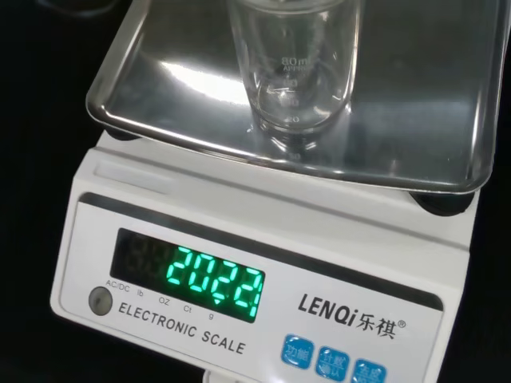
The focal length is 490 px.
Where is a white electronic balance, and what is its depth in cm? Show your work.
Location: (252, 271)
Edges: (82, 165), (475, 213)
Span in pixels = √((475 - 82)² + (213 - 165)²) = 396 px
Real span ≈ 19.2 cm
Distance = focal length · real span / span in pixels = 490 · 19.2 / 396 = 23.8 cm
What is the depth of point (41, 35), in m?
0.312
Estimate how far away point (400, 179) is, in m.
0.211
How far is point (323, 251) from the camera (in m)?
0.222
